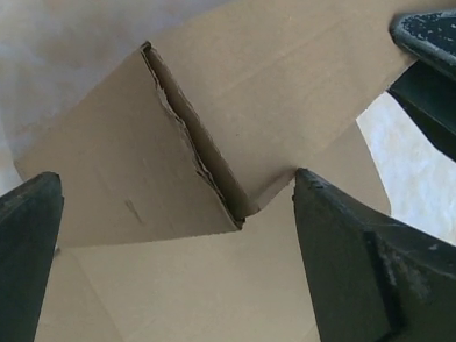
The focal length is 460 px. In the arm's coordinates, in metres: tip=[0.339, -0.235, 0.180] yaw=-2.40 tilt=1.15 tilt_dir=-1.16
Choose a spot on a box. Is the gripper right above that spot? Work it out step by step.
Box: at (187, 145)
Going straight down, the gripper lands at: (175, 182)
Offset right in the image ≈ -0.006 m, ignoring height (the point only appears right of the landing spot because of the viewpoint)
Offset up in the image ≈ 0.010 m
Image right, in the arm's axes = (cos(yaw), sin(yaw)) = (cos(-2.40), sin(-2.40)) = (-0.737, -0.675)
Image up, in the arm's axes = (-sin(yaw), cos(yaw)) = (0.675, -0.737)
Move = offset right × image right + offset up × image up = -0.006 × (-0.737, -0.675) + 0.010 × (0.675, -0.737) = (0.011, -0.003) m
Target = tip + move = (0.339, -0.235) + (0.011, -0.003) = (0.350, -0.238) m
Distance to move = √(0.011² + (-0.003)²) = 0.011 m
Lined up (within 0.02 m)? 0.011 < 0.02, so yes
